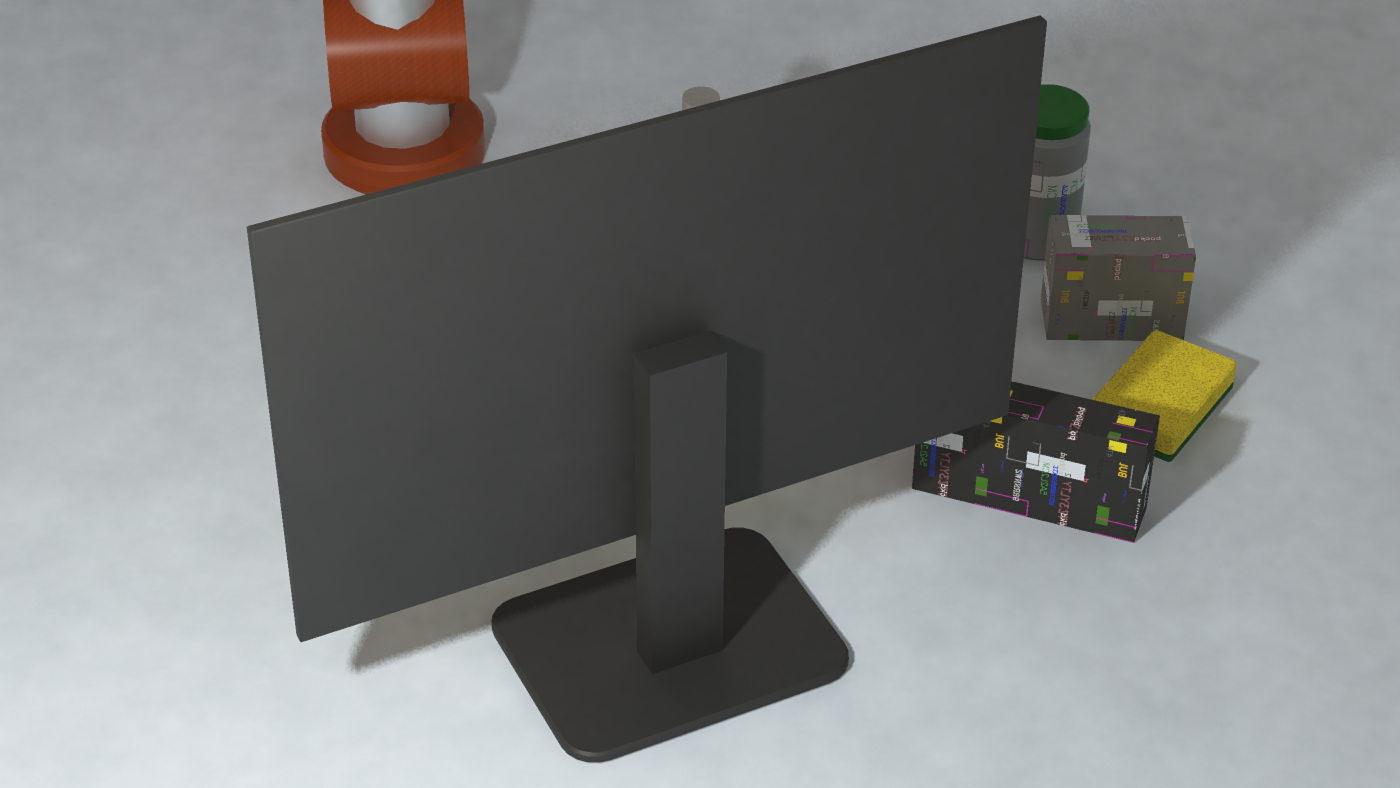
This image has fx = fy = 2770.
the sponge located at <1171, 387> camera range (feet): 7.1
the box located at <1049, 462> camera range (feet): 6.7
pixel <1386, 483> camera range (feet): 6.9
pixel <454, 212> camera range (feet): 5.4
